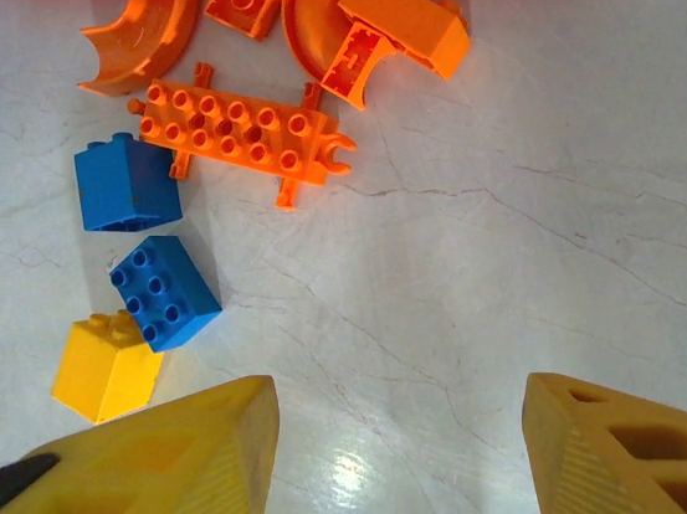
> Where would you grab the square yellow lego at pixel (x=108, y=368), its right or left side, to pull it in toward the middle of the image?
Right.
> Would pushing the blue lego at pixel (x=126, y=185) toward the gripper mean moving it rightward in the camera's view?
Yes.
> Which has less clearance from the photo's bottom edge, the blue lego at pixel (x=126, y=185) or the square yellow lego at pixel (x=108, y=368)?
The square yellow lego.
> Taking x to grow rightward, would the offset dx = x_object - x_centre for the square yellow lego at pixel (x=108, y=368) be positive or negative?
Negative.
